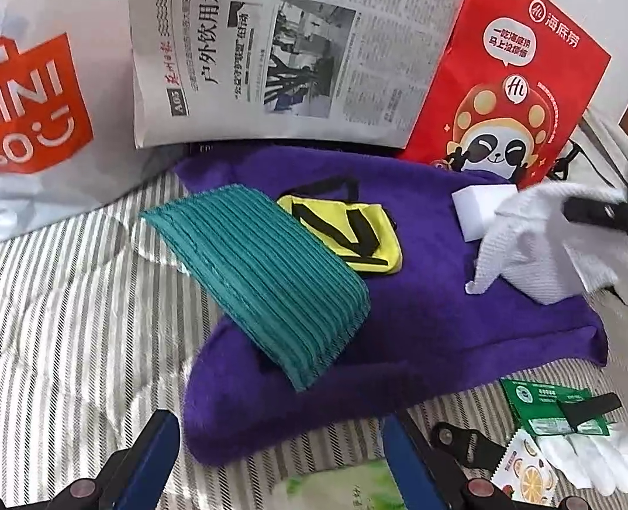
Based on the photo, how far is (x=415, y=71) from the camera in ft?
0.96

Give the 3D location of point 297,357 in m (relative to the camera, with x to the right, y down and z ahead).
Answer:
(-0.007, 0.045, 0.155)

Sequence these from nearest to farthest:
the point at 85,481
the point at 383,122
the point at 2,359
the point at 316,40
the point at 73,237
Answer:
the point at 85,481, the point at 2,359, the point at 73,237, the point at 316,40, the point at 383,122

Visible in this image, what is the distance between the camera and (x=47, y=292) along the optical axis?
0.19 meters

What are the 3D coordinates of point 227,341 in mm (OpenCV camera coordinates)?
(-41, 40, 163)

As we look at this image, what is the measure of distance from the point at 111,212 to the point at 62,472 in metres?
0.20

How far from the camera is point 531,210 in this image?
230 millimetres

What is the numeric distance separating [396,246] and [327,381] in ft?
0.39

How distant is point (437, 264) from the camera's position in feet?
0.98

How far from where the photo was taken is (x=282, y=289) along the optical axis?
6.89 inches

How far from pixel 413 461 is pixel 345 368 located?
0.09 m

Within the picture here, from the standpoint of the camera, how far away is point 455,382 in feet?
0.68

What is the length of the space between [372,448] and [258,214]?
15.0 cm

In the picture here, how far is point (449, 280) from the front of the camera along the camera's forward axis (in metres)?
0.29

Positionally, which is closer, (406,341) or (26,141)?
(26,141)

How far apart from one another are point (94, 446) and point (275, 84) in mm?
283

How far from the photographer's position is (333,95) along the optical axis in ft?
0.96

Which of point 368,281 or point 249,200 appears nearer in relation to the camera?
point 249,200

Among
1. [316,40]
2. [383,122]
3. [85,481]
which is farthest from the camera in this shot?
[383,122]

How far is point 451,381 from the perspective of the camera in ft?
0.67

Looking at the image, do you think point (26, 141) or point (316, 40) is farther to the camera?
point (316, 40)

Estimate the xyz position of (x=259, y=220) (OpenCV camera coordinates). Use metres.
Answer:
(-0.031, -0.020, 0.204)

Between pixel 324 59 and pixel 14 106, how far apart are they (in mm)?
227
